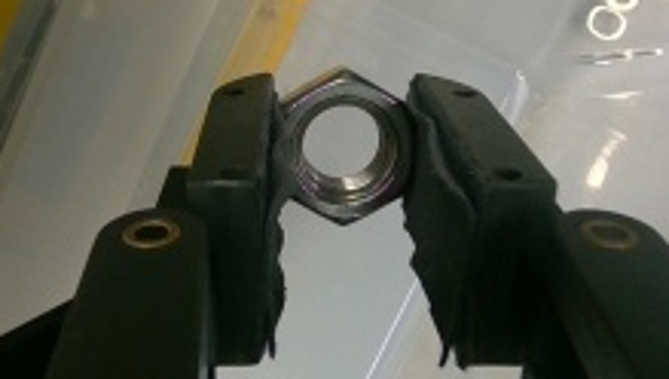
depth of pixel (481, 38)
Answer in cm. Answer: 35.5 cm
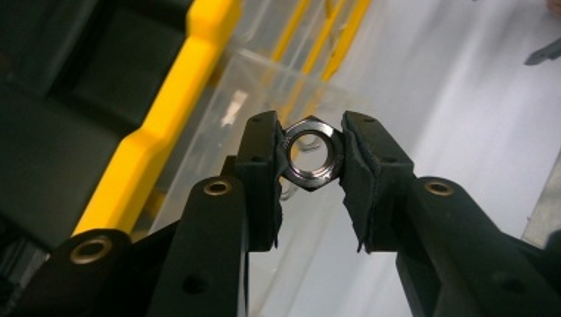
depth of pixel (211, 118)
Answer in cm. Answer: 17.3 cm
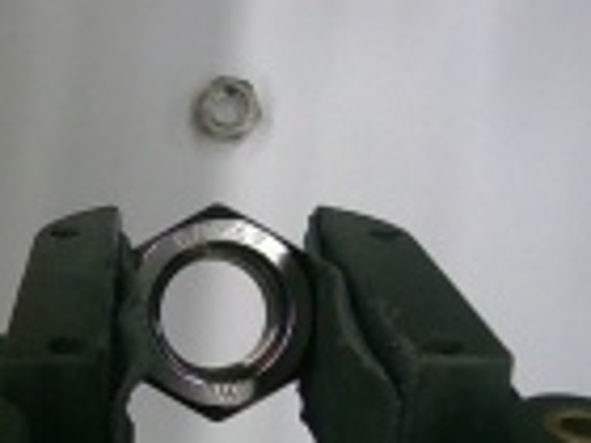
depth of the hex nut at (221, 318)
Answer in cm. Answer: 34.1 cm
